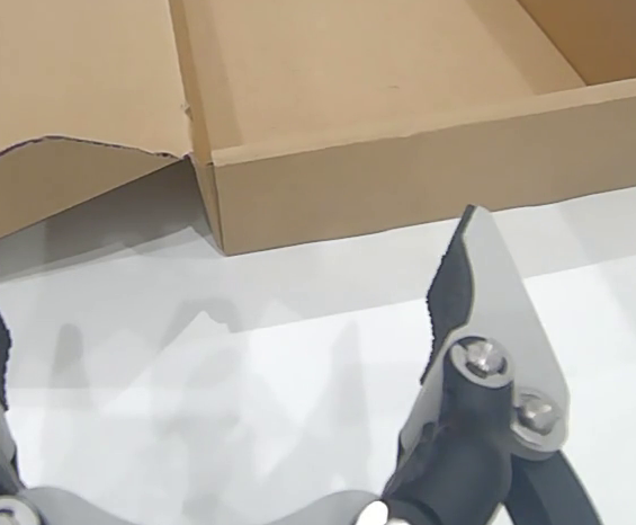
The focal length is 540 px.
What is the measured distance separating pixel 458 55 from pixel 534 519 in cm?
28.2

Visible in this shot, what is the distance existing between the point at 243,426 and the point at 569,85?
0.812 feet

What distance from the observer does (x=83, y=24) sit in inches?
9.18

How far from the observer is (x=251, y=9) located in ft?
1.11

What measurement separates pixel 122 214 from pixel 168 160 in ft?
0.32

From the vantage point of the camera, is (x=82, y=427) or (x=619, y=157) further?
(x=619, y=157)

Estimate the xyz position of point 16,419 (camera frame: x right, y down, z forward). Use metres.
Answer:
(-0.117, 0.064, 0.200)

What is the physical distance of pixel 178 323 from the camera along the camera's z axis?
0.745 ft

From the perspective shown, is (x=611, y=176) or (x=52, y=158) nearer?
(x=52, y=158)

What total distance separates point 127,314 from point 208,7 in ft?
0.73

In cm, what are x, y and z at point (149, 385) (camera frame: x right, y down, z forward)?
(-6.6, 5.0, 21.3)

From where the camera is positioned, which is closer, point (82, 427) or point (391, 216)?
point (82, 427)

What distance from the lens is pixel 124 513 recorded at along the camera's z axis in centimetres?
19.1

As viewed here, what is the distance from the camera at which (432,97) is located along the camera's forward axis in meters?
0.31

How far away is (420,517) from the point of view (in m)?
0.07

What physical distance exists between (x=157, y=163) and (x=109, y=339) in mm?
91

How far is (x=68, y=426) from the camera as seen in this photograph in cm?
20.1

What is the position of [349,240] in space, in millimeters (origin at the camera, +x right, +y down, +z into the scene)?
(14, -10, 253)

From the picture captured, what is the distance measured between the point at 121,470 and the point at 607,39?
0.30 m

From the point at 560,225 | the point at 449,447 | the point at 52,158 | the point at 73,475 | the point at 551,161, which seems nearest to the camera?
the point at 449,447

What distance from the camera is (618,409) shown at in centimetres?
23.1

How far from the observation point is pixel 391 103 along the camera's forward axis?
30.5cm

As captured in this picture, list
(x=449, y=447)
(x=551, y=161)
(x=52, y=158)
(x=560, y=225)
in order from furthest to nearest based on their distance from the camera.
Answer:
(x=560, y=225) → (x=551, y=161) → (x=52, y=158) → (x=449, y=447)
